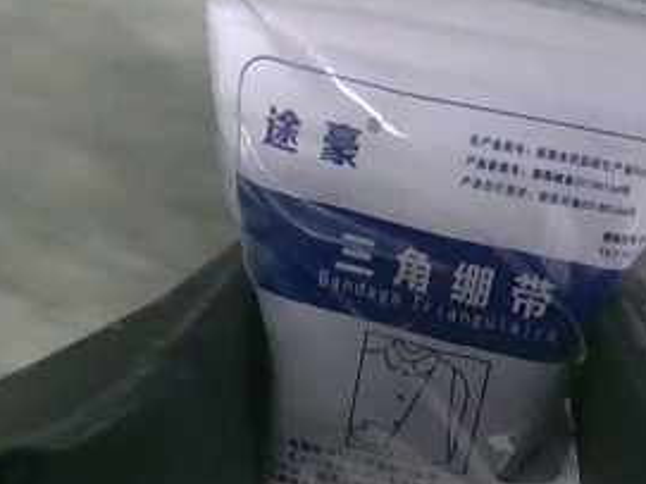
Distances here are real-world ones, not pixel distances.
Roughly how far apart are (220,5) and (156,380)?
0.138 feet

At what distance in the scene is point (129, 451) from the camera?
0.272ft

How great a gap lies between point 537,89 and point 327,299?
0.121ft

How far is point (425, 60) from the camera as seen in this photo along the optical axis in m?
0.102

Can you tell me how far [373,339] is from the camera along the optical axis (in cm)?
11.9

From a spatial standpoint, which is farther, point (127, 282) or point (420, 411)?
point (127, 282)

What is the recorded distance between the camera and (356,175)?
4.27 inches

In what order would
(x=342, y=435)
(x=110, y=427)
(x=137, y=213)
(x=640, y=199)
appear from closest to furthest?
(x=110, y=427), (x=640, y=199), (x=342, y=435), (x=137, y=213)

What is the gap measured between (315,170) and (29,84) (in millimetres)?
65

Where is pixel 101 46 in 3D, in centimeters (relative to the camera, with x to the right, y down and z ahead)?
(-3.4, -3.1, 14.9)

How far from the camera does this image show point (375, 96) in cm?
10.4

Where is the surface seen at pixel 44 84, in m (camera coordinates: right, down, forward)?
(-0.043, -0.025, 0.153)

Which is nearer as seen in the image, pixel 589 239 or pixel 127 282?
pixel 589 239

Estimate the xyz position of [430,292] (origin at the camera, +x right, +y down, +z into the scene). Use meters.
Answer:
(0.013, 0.006, 0.114)

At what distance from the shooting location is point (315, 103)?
10.6cm

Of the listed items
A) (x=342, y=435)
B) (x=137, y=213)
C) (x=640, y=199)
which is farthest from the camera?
(x=137, y=213)

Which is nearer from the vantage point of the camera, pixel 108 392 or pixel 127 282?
pixel 108 392

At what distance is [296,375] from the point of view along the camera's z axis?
12.5cm

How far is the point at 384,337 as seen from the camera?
0.388 ft

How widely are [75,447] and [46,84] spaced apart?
93 mm

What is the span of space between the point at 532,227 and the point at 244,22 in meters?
0.040

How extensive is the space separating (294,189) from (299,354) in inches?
0.92

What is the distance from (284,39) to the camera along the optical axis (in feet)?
0.342
